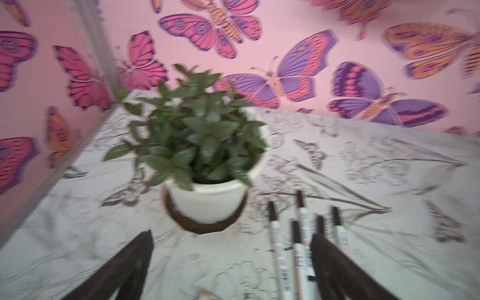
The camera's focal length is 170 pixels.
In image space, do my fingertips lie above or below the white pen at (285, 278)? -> above
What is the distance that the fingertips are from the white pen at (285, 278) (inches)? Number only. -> 9
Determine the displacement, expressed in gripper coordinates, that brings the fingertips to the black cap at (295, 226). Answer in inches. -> right 5, down 6, forward 6
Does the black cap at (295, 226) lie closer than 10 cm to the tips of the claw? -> no
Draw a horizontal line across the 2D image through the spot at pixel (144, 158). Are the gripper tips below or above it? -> below
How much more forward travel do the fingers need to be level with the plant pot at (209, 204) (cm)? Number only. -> 11
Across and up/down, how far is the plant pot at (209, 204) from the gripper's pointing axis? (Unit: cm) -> left 3, down 8
